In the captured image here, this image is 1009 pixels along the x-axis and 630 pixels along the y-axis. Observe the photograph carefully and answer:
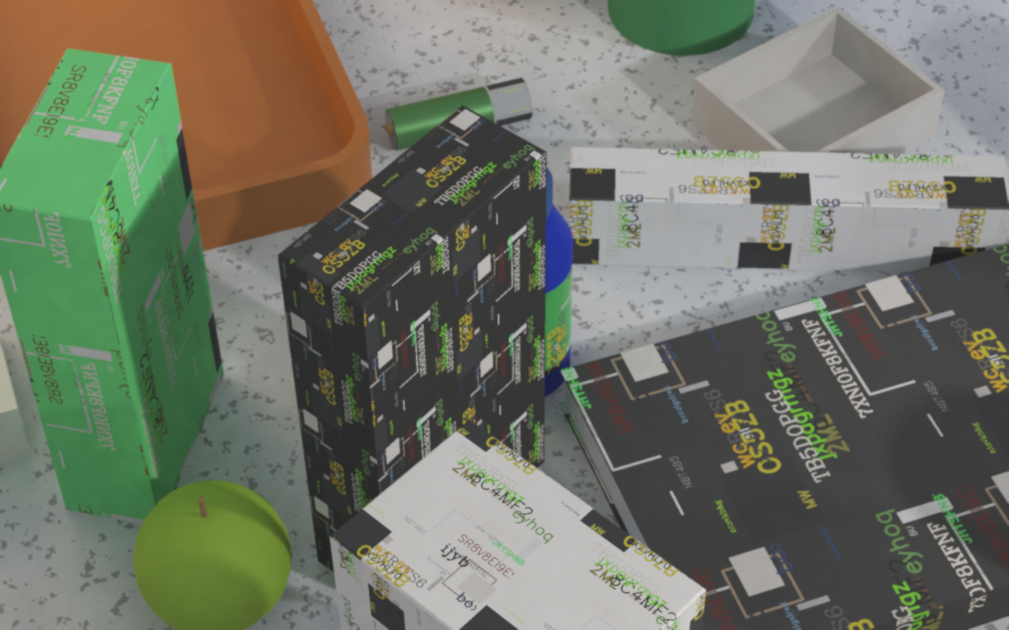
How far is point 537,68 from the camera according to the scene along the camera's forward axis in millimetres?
1050

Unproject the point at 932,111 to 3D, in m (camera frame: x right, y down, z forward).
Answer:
(0.207, -0.099, 0.997)

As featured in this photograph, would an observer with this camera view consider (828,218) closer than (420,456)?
No

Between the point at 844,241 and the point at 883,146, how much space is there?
0.246ft

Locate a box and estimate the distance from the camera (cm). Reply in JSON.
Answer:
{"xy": [783, 209], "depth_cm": 92.5}

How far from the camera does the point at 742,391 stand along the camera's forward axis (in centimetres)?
87.5

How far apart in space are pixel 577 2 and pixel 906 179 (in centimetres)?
23.4

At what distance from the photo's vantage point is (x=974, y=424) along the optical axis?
86.2 centimetres

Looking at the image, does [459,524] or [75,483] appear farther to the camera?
[75,483]

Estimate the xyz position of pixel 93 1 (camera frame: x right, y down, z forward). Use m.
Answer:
(-0.216, -0.165, 1.085)

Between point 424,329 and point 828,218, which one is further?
point 828,218

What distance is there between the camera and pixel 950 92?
1.03 meters

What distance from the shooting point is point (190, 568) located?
0.78m

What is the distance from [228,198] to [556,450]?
19.6 cm

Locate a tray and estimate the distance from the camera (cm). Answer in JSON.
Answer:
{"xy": [818, 94], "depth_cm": 103.0}

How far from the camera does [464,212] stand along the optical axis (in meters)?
0.72

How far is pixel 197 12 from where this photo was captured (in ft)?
3.54

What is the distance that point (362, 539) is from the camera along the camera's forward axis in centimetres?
66.4

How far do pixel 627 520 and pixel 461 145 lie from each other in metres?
0.19
